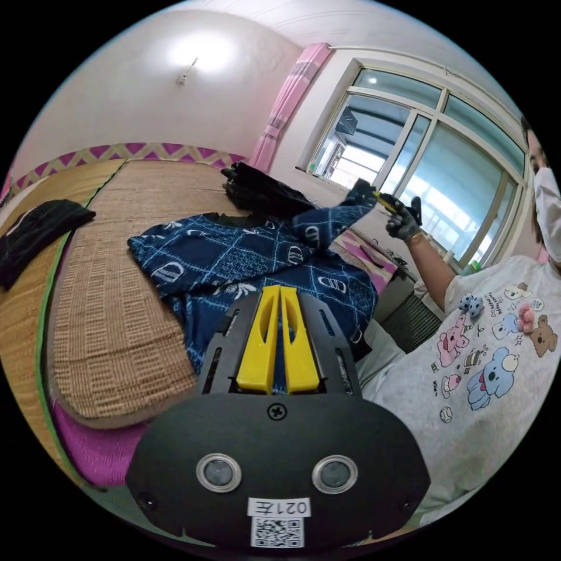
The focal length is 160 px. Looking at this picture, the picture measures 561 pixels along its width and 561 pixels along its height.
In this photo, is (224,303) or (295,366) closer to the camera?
(295,366)

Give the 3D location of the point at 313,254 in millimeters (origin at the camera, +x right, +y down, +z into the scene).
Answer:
(100, -104, 537)

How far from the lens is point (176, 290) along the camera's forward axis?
23.5 cm

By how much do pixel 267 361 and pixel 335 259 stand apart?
56.3 centimetres

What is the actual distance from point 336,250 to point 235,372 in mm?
745

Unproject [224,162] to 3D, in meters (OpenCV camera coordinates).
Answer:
(-0.757, -1.591, 1.696)

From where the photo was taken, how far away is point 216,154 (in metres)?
1.567

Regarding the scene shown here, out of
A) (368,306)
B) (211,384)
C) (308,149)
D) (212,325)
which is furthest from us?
(308,149)

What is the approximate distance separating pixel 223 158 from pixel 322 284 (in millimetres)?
2207

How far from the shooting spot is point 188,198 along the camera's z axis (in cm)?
57.0

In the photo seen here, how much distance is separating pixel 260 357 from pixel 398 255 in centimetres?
142.0

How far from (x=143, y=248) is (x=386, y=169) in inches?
72.73

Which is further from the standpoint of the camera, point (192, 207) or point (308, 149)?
point (308, 149)

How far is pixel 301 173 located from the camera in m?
1.571

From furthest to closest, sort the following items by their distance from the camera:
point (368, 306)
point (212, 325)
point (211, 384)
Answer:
1. point (368, 306)
2. point (212, 325)
3. point (211, 384)

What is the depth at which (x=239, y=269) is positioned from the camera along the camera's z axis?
0.343 metres

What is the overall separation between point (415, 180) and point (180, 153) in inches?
96.20

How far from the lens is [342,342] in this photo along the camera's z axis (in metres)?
0.078

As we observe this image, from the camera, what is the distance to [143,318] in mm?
198

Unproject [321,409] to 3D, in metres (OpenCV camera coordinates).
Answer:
(0.013, 0.042, 0.046)

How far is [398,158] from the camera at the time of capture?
3.386 ft

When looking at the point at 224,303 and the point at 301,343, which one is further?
the point at 224,303

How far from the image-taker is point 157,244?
296 mm
